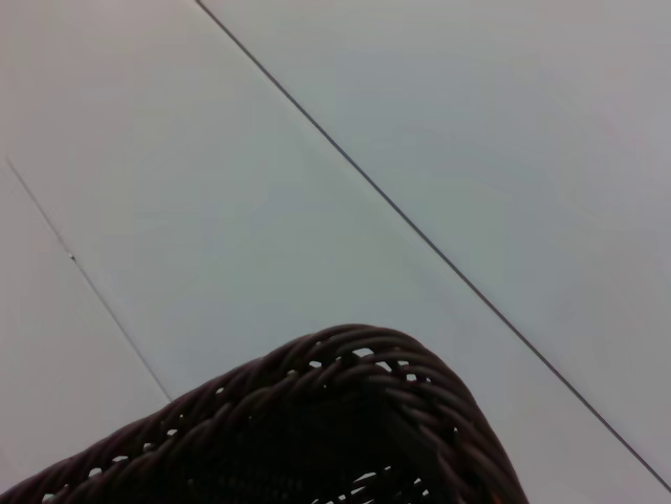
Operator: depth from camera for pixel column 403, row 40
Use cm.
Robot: 58.7 centimetres
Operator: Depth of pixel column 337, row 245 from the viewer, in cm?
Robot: 62.0 centimetres
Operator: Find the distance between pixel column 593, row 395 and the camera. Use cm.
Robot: 52.3 centimetres
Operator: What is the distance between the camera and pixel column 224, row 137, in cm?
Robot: 68.2 centimetres
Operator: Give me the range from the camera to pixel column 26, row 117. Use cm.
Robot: 82.4 centimetres
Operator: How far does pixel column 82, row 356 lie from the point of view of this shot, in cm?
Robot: 79.1 centimetres
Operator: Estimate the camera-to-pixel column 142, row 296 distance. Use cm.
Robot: 74.2 centimetres
